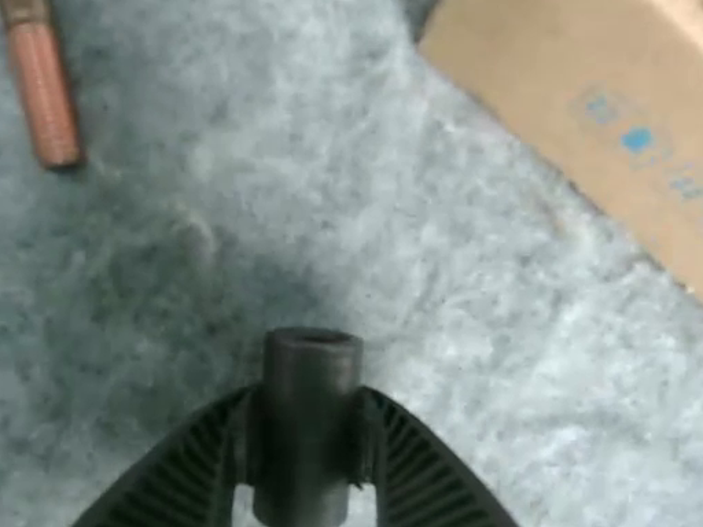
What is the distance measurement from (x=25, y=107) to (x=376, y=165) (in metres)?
0.07

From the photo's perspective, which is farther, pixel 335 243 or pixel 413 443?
pixel 335 243

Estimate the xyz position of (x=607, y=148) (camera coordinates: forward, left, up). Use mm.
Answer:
(127, -52, 23)

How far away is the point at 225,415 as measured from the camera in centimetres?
10.8

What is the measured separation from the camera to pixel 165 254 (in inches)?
4.89

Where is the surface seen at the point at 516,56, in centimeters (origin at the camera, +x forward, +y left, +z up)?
(12.4, -3.2, 4.0)

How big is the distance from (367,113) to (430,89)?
0.052 ft

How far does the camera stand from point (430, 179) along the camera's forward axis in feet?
0.45

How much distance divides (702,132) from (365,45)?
0.07m

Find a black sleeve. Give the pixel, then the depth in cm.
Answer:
(310,364), 10.6 cm

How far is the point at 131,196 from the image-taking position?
0.409 ft

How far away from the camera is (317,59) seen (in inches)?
5.40

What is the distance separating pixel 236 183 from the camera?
12.9 cm

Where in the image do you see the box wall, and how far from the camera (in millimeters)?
(624, 137), 122 millimeters

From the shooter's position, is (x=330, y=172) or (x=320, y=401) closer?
(x=320, y=401)

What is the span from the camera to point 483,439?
131 mm

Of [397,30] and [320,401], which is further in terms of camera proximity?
[397,30]

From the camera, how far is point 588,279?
0.464 feet

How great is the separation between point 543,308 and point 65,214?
0.335ft
